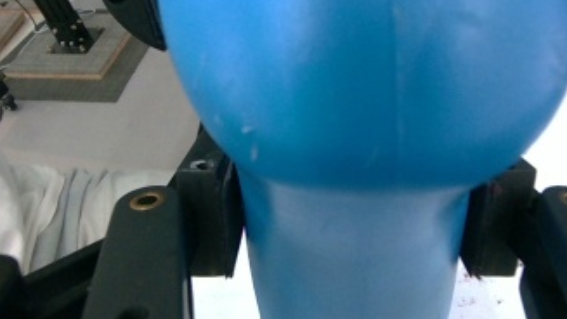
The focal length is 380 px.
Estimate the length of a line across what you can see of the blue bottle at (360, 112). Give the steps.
Physical span ~ 4.9 cm
Edges: (196, 112), (553, 112)
Apparent span = 553 - 196 = 357 px
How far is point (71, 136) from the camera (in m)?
1.280
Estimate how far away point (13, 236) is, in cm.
33.8
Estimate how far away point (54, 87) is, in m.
1.458
